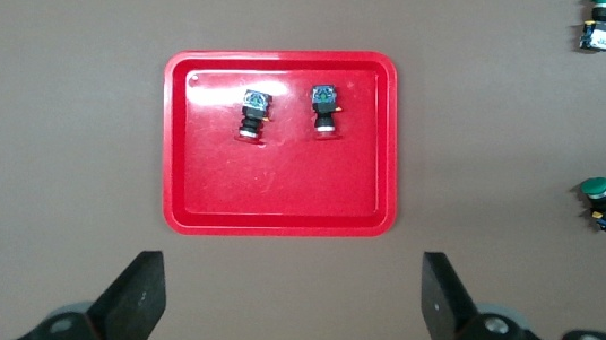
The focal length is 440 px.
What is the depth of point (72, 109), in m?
0.655
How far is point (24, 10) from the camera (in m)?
0.657
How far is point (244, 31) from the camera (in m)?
0.658
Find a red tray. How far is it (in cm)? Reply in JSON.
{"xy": [216, 188], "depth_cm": 65.4}
